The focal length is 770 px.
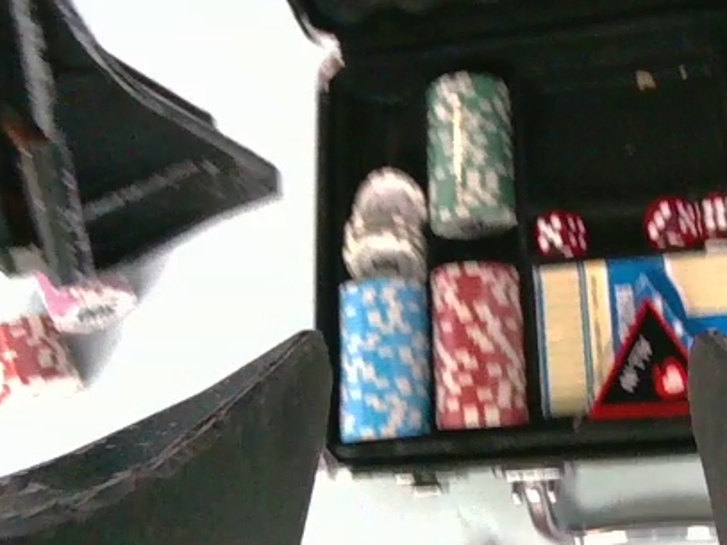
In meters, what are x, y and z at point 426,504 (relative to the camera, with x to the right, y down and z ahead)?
(0.030, 0.109, 0.362)

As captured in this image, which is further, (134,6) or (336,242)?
(134,6)

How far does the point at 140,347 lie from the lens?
1.434 ft

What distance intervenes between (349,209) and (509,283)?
9.5 cm

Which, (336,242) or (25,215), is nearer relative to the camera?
(25,215)

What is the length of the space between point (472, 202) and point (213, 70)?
203 millimetres

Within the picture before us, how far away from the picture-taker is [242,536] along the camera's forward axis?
0.108 meters

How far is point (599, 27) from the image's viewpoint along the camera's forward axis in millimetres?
344

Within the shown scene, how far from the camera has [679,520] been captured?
317mm

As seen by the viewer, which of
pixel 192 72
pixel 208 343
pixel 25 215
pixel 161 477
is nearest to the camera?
pixel 161 477

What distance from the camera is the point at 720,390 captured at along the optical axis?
4.59 inches

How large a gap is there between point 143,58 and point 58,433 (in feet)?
0.718

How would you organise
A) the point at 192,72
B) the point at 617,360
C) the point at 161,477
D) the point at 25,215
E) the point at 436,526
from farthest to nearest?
the point at 192,72
the point at 436,526
the point at 617,360
the point at 25,215
the point at 161,477

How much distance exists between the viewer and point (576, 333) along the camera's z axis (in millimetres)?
327

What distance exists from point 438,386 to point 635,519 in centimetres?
10.6

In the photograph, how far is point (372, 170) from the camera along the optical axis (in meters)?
0.396

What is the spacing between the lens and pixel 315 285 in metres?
0.374

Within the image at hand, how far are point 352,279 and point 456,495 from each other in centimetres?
11.3

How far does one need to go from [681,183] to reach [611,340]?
0.087 meters

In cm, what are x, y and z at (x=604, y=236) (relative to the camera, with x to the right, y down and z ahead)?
(11.1, -1.6, 34.3)

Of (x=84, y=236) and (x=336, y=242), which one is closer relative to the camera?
(x=84, y=236)

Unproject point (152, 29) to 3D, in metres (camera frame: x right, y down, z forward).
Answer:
(-0.123, -0.146, 0.489)

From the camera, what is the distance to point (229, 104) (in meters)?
0.456
